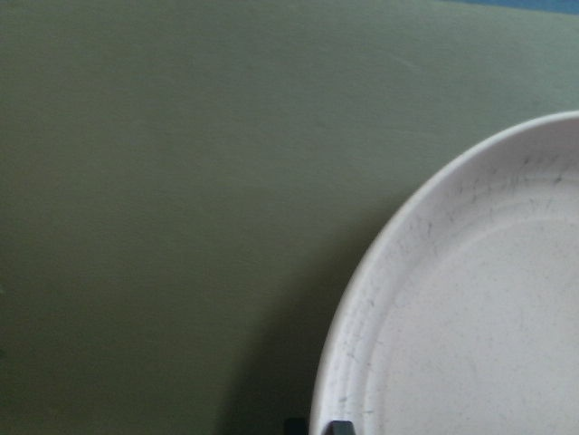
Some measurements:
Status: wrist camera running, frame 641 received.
Depth reading at the pink plate at (470, 298) in inches? Roughly is fine.
Answer: about 6 inches
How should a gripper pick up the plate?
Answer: Grasp it gently by its raised rim and keep it level while lifting.
Depth estimate for the spot at (453, 352), please. Report lengths in inches. Roughly is fine.
Answer: about 6 inches
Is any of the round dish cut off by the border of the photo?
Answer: Yes, part of it lies outside the photo.
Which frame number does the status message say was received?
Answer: The status message says frame 641 was received.
Roughly how far is the spot at (450, 365) from the pink plate at (470, 298) in the actual scene in inches? Roughly is fine.
Answer: about 1 inch
I'd like the distance from the camera to the spot at (519, 26). Report lengths in inches. Roughly is fine.
Answer: about 7 inches
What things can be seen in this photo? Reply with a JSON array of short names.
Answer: ["pale round plate", "grey-green surface", "blue strip"]
